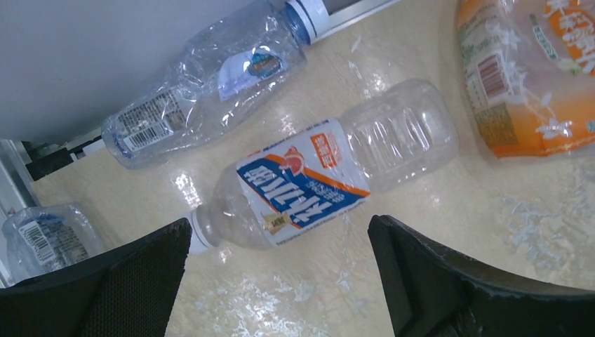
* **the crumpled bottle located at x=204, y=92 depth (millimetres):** 223
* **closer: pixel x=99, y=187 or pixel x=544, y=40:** pixel x=544, y=40
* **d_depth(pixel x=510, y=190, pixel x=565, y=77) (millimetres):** 69
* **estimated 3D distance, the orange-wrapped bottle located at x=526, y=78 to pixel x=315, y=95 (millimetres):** 144
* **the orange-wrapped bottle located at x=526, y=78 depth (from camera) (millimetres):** 192
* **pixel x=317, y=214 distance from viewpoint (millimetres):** 190
